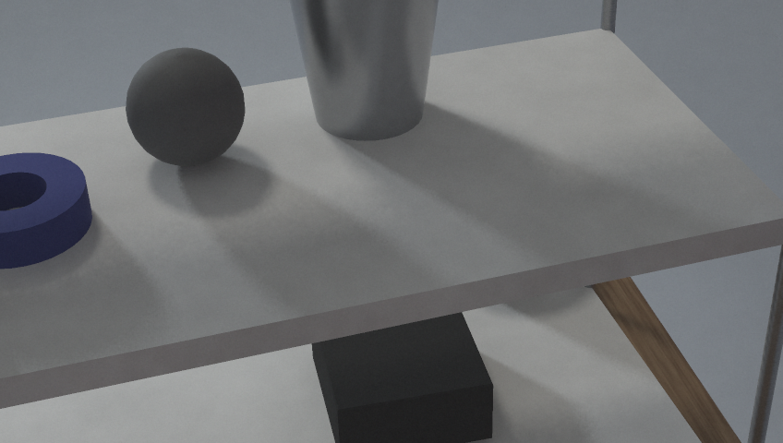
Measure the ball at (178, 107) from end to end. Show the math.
Real span ≈ 5.5 cm
Edges: (126, 107), (244, 107)
Apparent span = 244 − 126 = 118 px
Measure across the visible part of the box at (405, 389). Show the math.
Real span ≈ 9.2 cm
Edges: (326, 406), (487, 372)
Apparent span = √((487 − 326)² + (406 − 372)²) = 165 px
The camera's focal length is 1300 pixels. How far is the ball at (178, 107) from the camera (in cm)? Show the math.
Depth = focal length × real span / apparent span = 1300 × 5.5 / 118 = 60.6 cm
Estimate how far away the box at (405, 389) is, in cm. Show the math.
Depth = focal length × real span / apparent span = 1300 × 9.2 / 165 = 72.5 cm
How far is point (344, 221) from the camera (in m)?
0.591
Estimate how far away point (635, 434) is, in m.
0.734
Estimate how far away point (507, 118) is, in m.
0.663
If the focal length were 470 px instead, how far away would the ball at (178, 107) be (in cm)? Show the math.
Depth = focal length × real span / apparent span = 470 × 5.5 / 118 = 21.9 cm
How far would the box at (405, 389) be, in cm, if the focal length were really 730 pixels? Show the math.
Depth = focal length × real span / apparent span = 730 × 9.2 / 165 = 40.7 cm
